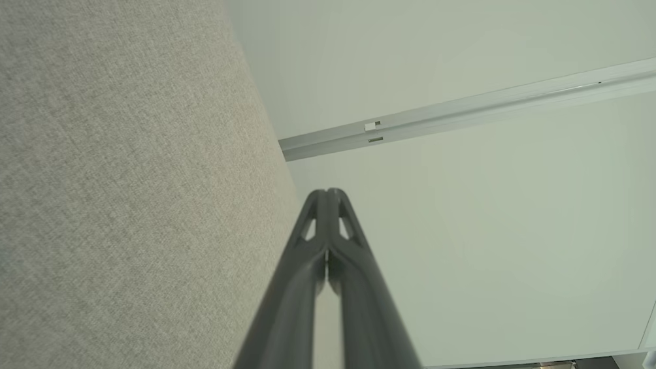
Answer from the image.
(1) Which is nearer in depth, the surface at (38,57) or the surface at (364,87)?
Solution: surface at (38,57)
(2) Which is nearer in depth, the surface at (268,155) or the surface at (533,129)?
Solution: surface at (268,155)
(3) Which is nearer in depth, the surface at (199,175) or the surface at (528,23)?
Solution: surface at (199,175)
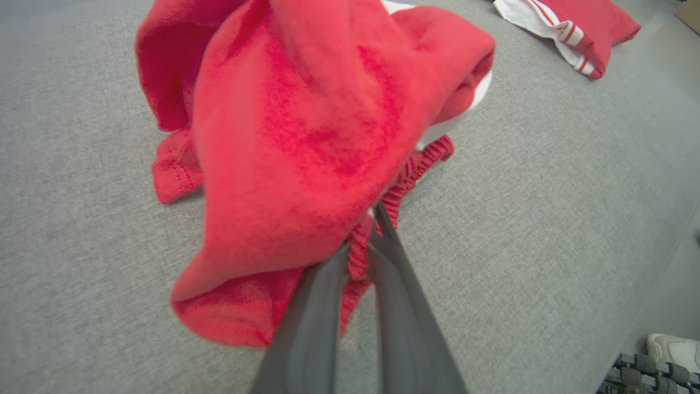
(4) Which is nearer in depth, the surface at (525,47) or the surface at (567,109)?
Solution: surface at (567,109)
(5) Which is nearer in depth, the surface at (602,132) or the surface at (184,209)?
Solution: surface at (184,209)
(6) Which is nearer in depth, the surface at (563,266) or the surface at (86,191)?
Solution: surface at (86,191)
